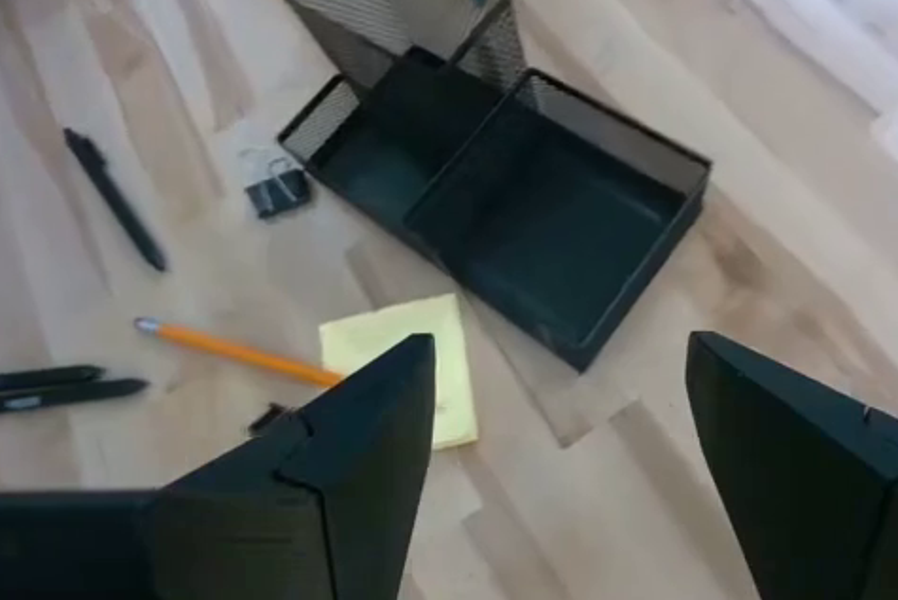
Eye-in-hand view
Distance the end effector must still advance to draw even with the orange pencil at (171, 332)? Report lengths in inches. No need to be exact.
8 in
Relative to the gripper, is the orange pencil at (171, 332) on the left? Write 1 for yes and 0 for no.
1
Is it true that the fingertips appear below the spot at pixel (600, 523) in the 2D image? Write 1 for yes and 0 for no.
0
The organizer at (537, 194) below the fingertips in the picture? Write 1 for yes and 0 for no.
0
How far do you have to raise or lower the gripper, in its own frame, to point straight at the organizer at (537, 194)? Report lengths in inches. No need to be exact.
Down by 1 in
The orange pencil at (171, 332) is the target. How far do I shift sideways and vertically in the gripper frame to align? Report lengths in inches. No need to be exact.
Left by 8 in / down by 4 in
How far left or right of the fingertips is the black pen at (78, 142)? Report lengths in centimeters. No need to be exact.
Left by 30 cm
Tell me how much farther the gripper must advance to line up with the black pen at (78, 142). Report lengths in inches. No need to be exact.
12 in
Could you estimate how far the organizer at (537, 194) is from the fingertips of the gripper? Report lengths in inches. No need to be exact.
9 in
